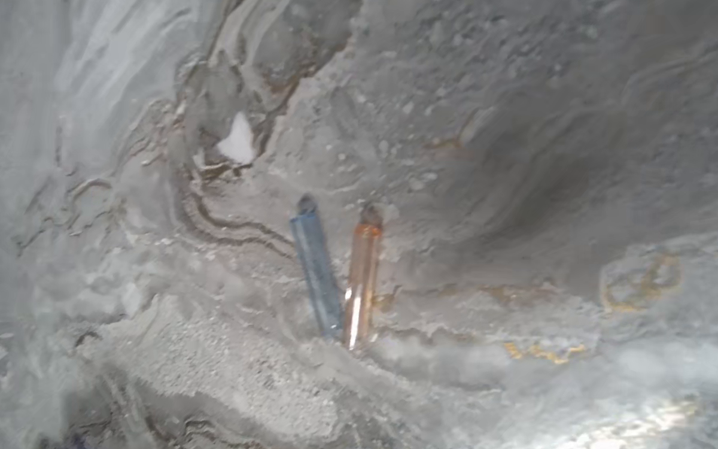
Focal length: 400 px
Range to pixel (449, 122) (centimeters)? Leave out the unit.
13.3
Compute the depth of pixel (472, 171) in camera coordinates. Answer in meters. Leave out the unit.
0.131
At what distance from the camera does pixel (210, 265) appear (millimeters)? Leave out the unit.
208
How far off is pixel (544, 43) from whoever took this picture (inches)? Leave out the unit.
4.5
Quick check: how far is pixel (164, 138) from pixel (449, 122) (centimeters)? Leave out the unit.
14.4
